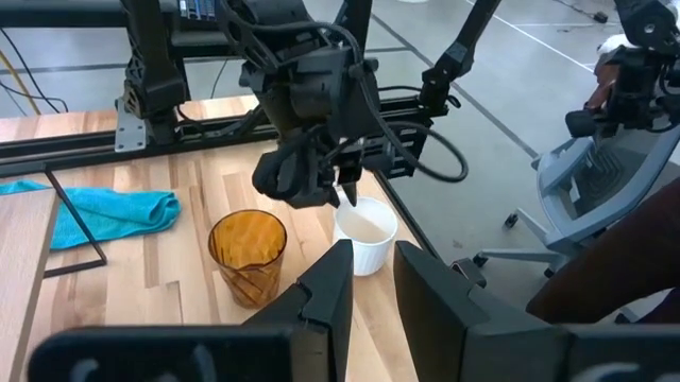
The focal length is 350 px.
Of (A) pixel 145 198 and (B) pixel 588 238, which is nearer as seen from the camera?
(A) pixel 145 198

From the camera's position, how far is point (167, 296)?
45.5cm

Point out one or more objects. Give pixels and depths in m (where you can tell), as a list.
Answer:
- amber tumbler (248,253): 0.475 m
- white mug (364,236)
- teal cloth (101,210): 0.516 m

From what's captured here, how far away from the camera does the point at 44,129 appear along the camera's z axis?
2.119 ft

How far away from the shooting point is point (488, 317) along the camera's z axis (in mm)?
60

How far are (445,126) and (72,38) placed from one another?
284.2 cm

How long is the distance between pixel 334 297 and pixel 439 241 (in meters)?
1.649

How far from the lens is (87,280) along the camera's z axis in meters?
0.456

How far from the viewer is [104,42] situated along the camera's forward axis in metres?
2.592

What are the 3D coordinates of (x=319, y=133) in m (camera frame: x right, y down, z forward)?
(-0.025, -0.065, 0.363)

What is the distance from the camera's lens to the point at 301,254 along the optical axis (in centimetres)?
52.9

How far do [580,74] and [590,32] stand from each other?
1.459 m

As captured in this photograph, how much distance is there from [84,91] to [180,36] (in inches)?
69.71

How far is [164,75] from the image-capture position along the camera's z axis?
551 mm

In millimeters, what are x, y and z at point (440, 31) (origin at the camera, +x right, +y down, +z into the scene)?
(1005, -1685, 3532)

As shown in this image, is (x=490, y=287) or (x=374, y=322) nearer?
(x=374, y=322)

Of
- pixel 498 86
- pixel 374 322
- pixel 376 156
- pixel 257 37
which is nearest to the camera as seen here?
pixel 257 37

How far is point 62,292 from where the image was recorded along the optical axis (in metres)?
0.441
